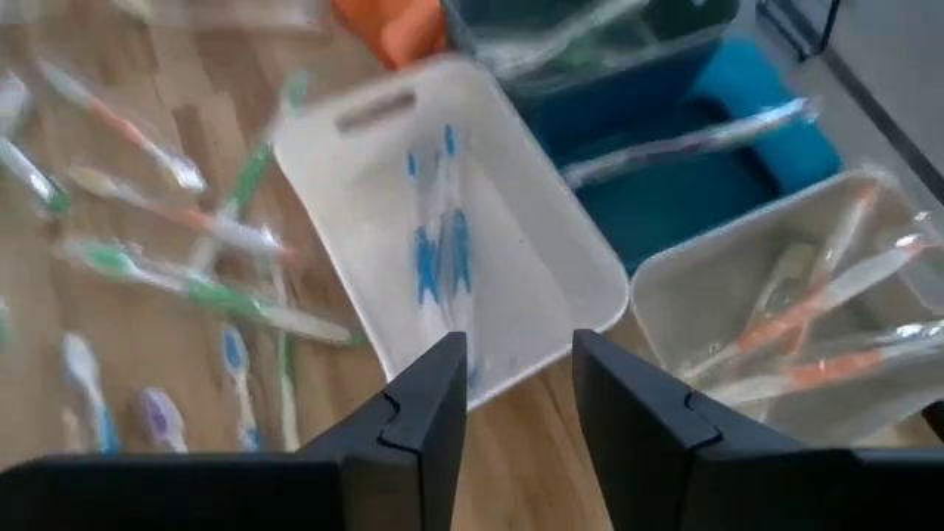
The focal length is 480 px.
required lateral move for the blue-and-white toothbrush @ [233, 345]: Left
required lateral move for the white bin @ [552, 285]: Right
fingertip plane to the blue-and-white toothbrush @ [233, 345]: 17.2 centimetres
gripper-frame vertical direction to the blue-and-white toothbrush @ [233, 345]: Down
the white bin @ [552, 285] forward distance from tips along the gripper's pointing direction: 21.4 centimetres
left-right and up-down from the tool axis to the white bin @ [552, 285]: 3.9 centimetres to the right, then 7.6 centimetres down
